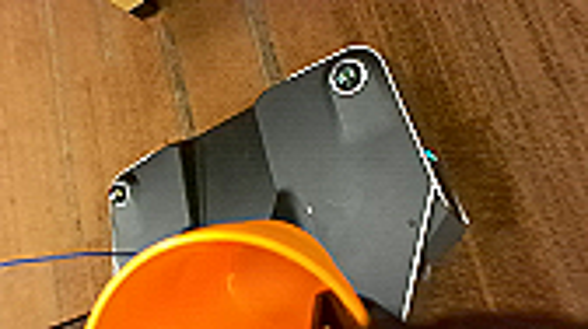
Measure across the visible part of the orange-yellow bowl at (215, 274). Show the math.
True size ≈ 8.3 cm
Opposite edges: (117, 274), (341, 274)
Size in pixels = 341 − 117 = 224 px
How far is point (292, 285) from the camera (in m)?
0.155
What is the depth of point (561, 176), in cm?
58.5
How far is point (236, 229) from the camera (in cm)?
11.8
